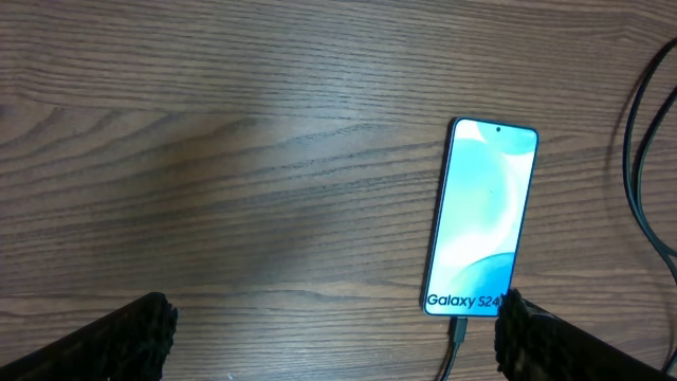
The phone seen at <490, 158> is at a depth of 26.5 cm.
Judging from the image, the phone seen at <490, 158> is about 15.7 cm long.
